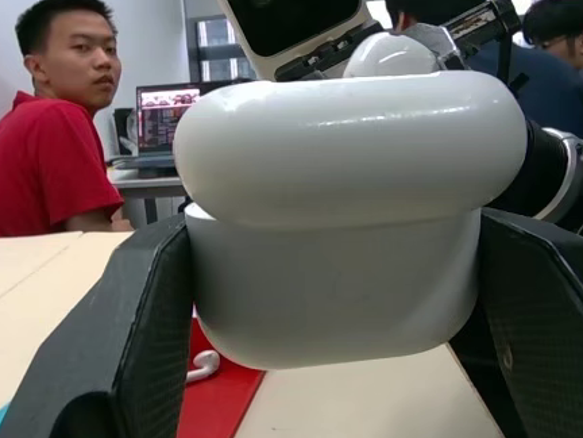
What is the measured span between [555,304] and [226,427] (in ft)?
0.919

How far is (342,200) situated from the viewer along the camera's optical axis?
0.260 feet

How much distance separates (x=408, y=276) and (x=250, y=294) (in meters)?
0.027

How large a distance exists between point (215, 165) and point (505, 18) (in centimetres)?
16.2

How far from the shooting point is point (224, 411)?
0.336 meters

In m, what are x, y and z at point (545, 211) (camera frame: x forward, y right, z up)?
(0.296, 0.139, 0.004)

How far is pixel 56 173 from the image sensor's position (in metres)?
0.966

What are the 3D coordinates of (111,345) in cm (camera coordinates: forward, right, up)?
(6.3, -2.1, -1.5)

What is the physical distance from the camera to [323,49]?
0.192 meters

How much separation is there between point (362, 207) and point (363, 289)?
17 millimetres

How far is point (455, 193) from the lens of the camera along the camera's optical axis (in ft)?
0.264

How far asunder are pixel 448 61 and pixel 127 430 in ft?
0.494

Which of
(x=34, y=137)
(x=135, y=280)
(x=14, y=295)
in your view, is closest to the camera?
(x=135, y=280)

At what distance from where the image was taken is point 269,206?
7.9 centimetres

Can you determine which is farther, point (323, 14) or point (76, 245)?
point (76, 245)

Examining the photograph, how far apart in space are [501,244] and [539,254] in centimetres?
1.1

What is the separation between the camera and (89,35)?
1.046 metres

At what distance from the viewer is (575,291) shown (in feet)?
0.231

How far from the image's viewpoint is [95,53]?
105.5 cm

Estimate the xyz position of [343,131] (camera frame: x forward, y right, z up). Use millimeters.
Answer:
(77, 7, 13)

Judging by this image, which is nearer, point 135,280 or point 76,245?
point 135,280

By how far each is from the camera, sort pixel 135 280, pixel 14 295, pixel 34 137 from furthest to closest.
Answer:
pixel 34 137, pixel 14 295, pixel 135 280

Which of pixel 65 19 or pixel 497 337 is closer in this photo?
pixel 497 337
